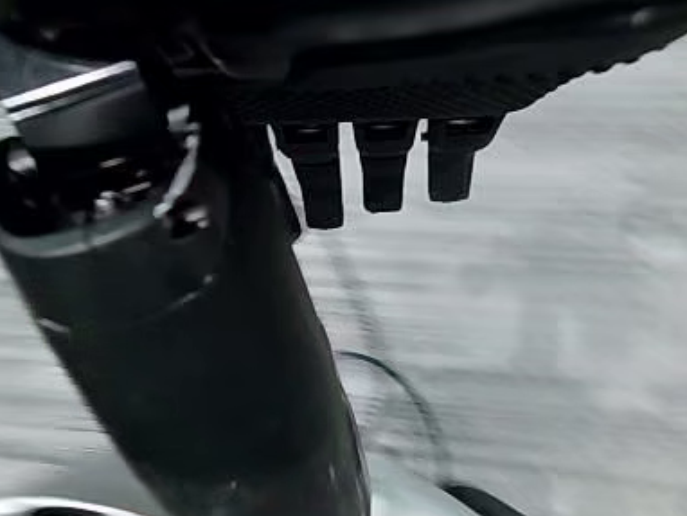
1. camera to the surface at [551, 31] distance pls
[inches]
2.2 in
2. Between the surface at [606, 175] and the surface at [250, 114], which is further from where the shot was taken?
the surface at [606, 175]
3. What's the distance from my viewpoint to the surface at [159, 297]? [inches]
2.7 in
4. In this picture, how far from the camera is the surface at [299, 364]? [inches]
3.6 in
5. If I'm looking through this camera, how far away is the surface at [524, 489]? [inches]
21.6 in
